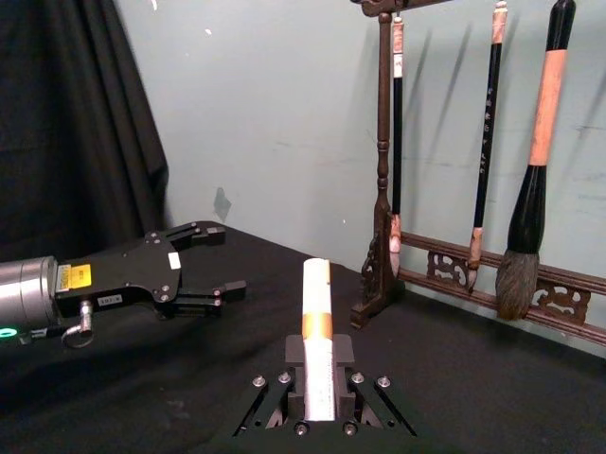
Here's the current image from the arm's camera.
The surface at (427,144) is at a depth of 42.1 centimetres.
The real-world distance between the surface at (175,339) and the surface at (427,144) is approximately 36.8 centimetres.
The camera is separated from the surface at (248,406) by 12.1 centimetres.
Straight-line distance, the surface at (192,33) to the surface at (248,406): 70.6 centimetres.
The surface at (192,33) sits 66.8 centimetres from the camera.
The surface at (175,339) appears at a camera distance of 43.5 centimetres.
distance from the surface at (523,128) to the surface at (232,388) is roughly 37.0 centimetres
